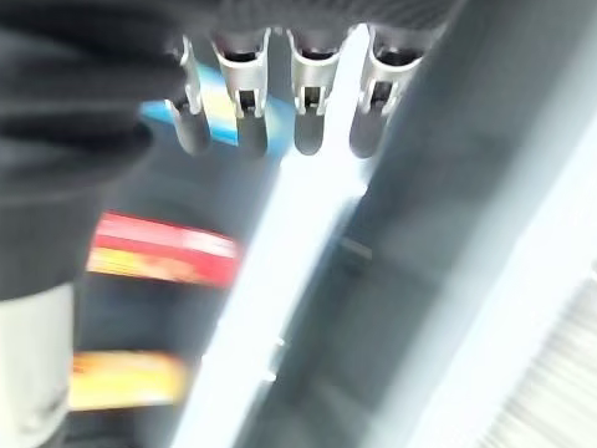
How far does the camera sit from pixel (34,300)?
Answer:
0.065 m
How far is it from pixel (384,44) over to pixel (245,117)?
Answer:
0.079 m
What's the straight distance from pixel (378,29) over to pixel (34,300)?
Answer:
0.086 m
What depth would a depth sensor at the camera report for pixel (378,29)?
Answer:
0.086 m
